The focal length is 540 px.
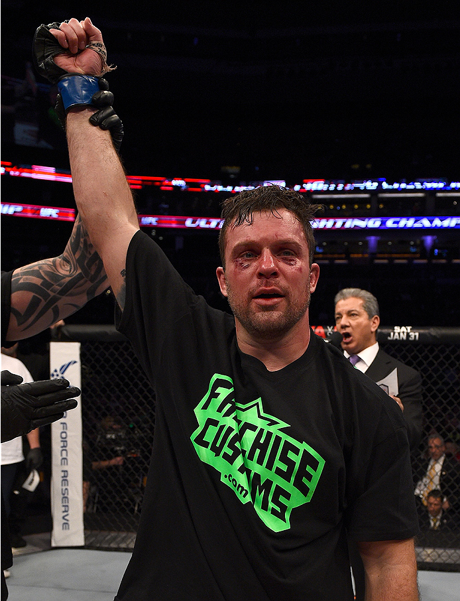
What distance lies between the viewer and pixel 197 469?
1.08 metres

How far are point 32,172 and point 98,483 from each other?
7970 millimetres

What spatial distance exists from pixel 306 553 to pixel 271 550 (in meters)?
0.08

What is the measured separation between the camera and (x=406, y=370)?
299 centimetres

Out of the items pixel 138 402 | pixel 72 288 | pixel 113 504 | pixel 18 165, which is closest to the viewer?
pixel 72 288

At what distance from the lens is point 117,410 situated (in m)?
6.57

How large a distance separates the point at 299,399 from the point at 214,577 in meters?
0.37

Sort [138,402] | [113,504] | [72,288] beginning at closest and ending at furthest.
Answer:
[72,288], [113,504], [138,402]

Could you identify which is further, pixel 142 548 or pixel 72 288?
pixel 72 288

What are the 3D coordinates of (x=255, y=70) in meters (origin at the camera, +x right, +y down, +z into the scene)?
(0.59, -5.30, 12.51)

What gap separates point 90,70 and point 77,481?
295 cm

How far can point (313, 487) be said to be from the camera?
1057 mm

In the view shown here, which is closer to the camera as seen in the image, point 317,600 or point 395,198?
point 317,600

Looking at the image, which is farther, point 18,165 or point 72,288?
point 18,165

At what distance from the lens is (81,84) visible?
129 cm

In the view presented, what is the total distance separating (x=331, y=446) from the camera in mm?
1067

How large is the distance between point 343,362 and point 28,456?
9.63ft

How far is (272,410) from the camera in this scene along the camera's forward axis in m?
1.10

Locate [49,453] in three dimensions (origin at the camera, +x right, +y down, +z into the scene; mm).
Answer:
(-1449, 1226, 4352)

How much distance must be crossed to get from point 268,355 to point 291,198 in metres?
0.37

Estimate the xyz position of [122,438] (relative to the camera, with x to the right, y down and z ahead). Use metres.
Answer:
(-0.93, 1.20, 4.69)

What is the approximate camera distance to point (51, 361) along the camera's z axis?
3697 millimetres

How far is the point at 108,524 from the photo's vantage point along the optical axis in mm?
4250
